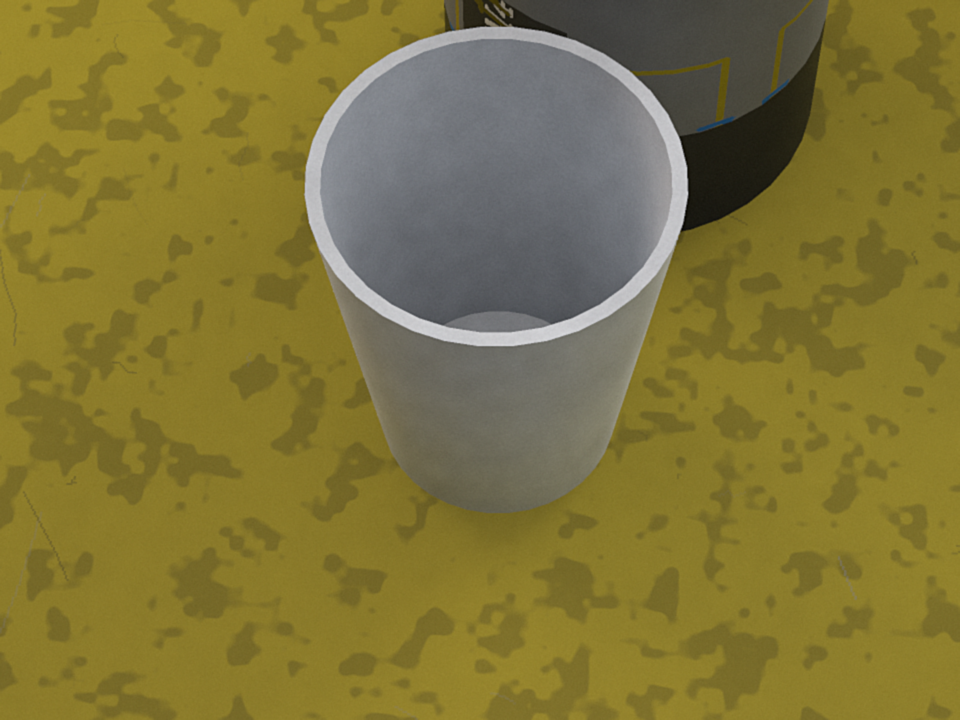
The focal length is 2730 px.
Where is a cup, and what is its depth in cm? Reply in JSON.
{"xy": [496, 239], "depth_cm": 60.1}
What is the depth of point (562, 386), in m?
0.540
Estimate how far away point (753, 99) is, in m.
0.601
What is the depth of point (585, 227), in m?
0.587
